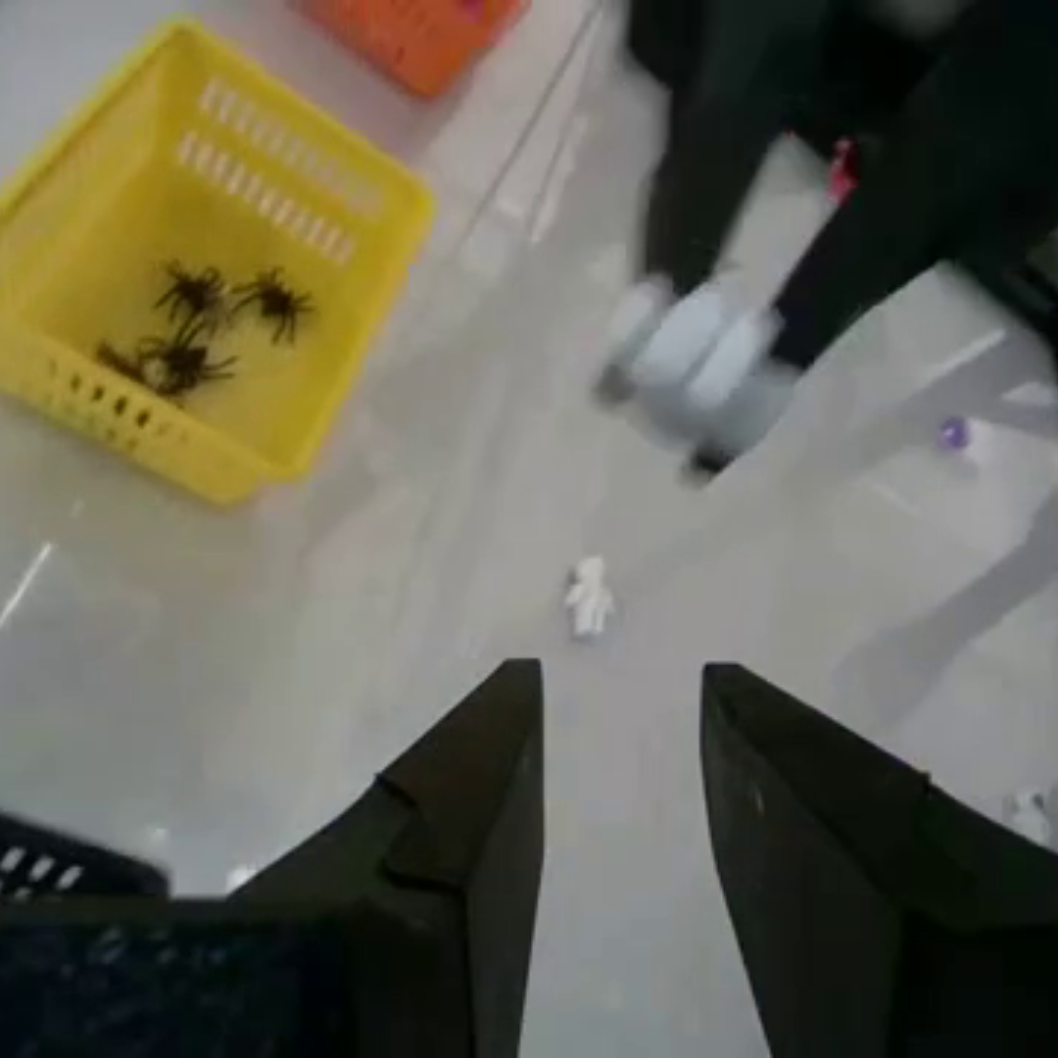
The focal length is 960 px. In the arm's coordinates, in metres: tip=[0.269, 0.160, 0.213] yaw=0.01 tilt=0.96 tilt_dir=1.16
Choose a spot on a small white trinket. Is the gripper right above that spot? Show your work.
Small white trinket: at (586, 598)
Where the gripper would land: (203, 917)
Offset right in the image ≈ 0.134 m
Offset up in the image ≈ 0.133 m
Image right, in the arm's axes = (cos(yaw), sin(yaw)) = (cos(0.01), sin(0.01)) = (1.000, 0.010)
Image up, in the arm's axes = (-sin(yaw), cos(yaw)) = (-0.010, 1.000)
Move = offset right · image right + offset up · image up = 0.134 · (1.000, 0.010) + 0.133 · (-0.010, 1.000) = (0.133, 0.134) m
Goal = tip + move = (0.269, 0.160) + (0.133, 0.134) = (0.402, 0.294) m
Length of the move = √(0.133² + 0.134²) = 0.189 m
Lined up (within 0.02 m)? 0.189 ≥ 0.02, so no
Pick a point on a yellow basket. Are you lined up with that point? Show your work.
Yellow basket: at (201, 174)
Where the gripper would land: (203, 917)
Offset right in the image ≈ -0.049 m
Offset up in the image ≈ 0.269 m
Image right, in the arm's axes = (cos(yaw), sin(yaw)) = (cos(0.01), sin(0.01)) = (1.000, 0.010)
Image up, in the arm's axes = (-sin(yaw), cos(yaw)) = (-0.010, 1.000)
Move = offset right · image right + offset up · image up = -0.049 · (1.000, 0.010) + 0.269 · (-0.010, 1.000) = (-0.052, 0.269) m
Goal = tip + move = (0.269, 0.160) + (-0.052, 0.269) = (0.217, 0.429) m
Length of the move = √((-0.052)² + 0.269²) = 0.274 m
Lined up (within 0.02 m)? 0.274 ≥ 0.02, so no
